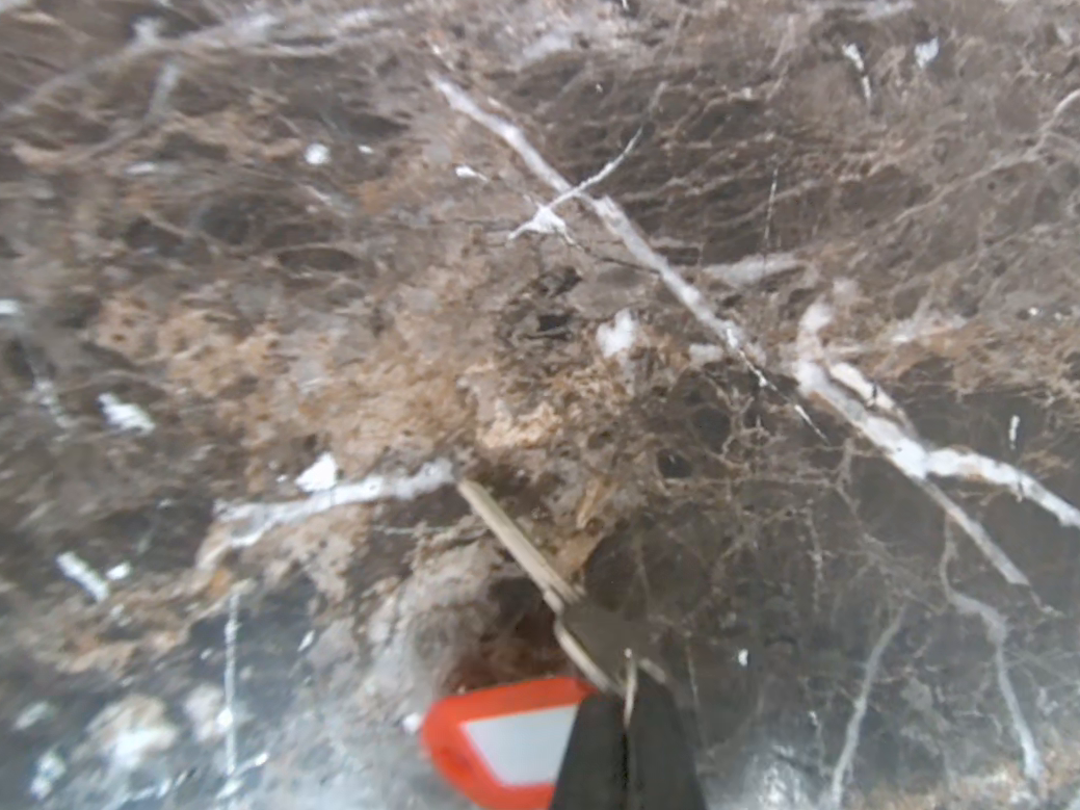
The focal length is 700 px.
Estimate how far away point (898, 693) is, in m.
0.139
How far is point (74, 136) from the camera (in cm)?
13.3
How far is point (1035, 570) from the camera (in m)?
0.146
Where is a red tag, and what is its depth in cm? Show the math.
Pixel: (496, 734)
Opposite edges: (471, 799), (517, 684)
Span in the image = sqrt((517 - 471)^2 + (799 - 684)^2) = 124 px
Actual span: about 2.2 cm
Depth = focal length * actual span / span in the image = 700 * 2.2 / 124 = 12.4 cm
